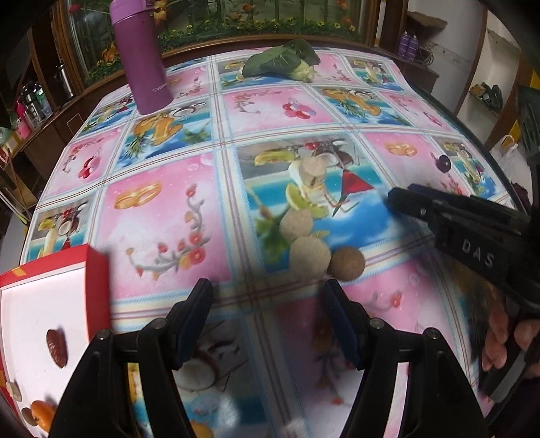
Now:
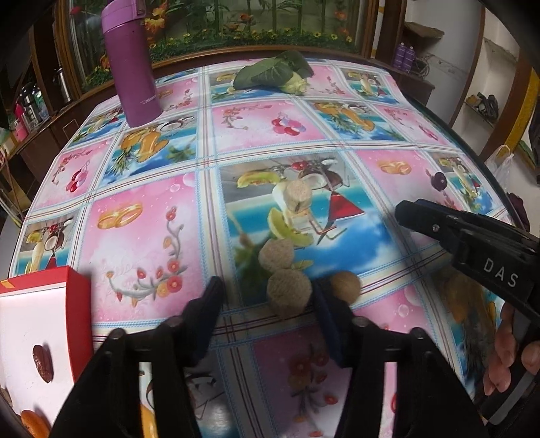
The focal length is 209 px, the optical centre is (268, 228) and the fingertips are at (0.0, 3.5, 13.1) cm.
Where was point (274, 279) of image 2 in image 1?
[294, 247]
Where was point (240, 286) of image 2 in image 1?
[262, 255]
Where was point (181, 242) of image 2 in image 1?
[202, 216]
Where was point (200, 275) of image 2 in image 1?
[223, 245]
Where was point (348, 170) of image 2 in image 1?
[358, 151]
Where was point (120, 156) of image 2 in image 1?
[134, 141]
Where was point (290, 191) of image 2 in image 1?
[305, 167]
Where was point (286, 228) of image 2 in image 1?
[303, 201]
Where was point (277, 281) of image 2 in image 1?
[298, 249]
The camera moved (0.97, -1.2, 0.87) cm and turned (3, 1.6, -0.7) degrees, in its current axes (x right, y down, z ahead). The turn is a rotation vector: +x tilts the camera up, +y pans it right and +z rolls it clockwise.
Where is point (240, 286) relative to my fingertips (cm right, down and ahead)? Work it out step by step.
In image 1: (262, 255)
Lens distortion: too large to triangulate
Estimated depth ≈ 12.7 cm
Right of the camera ≈ -1.7 cm
Down from the camera ≈ 3.7 cm
From the fingertips = (right, down, depth) - fingertips = (-1.7, 3.7, 12.7) - (0.0, 3.5, 13.1) = (-1.7, 0.2, -0.4) cm
Would the fingertips close on that exact spot? yes
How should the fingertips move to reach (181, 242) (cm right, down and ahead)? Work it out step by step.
In image 1: (202, 216)
Lens distortion: too large to triangulate
Estimated depth ≈ 14.3 cm
Right of the camera ≈ -6.4 cm
Down from the camera ≈ 1.1 cm
From the fingertips = (right, down, depth) - fingertips = (-6.4, 1.1, 14.3) - (0.0, 3.5, 13.1) = (-6.4, -2.4, 1.2) cm
Would the fingertips close on that exact spot? no
